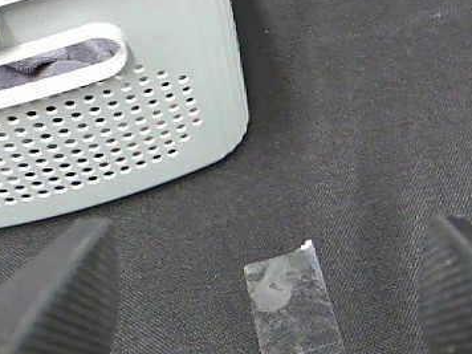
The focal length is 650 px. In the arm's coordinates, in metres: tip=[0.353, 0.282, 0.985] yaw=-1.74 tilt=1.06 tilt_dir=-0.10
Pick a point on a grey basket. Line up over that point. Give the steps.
Grey basket: at (110, 68)
Spot straight below the gripper: below the image
Gap right in the image ≈ -0.093 m
Gap up in the image ≈ 0.171 m
Image right, in the arm's axes = (cos(yaw), sin(yaw)) = (cos(-1.74), sin(-1.74)) = (-0.168, -0.986)
Image up, in the arm's axes = (-sin(yaw), cos(yaw)) = (0.986, -0.168)
Move = gap right · image right + gap up · image up = -0.093 · (-0.168, -0.986) + 0.171 · (0.986, -0.168) = (0.184, 0.063) m
Target = tip + move = (0.353, 0.282) + (0.184, 0.063) = (0.537, 0.345) m
Length of the move = √(0.184² + 0.063²) = 0.194 m
Lined up to begin with (within 0.02 m)? 0.194 ≥ 0.02, so no
